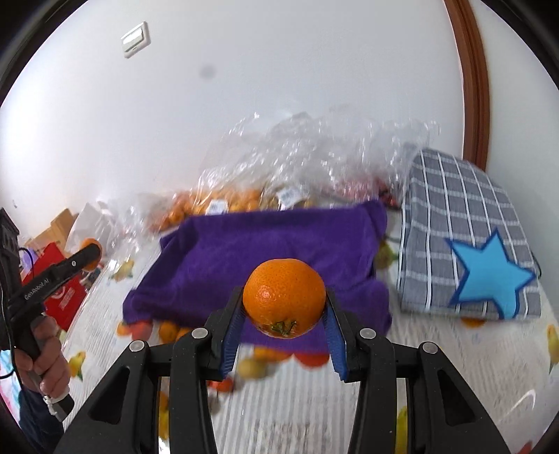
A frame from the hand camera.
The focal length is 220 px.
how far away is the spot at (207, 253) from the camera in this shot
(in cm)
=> 36 cm
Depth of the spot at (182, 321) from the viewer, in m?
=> 0.23 m
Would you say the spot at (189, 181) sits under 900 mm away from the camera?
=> yes
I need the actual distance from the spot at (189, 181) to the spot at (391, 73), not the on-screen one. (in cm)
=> 58 cm
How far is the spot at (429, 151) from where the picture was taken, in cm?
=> 33 cm
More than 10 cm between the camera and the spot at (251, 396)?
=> yes
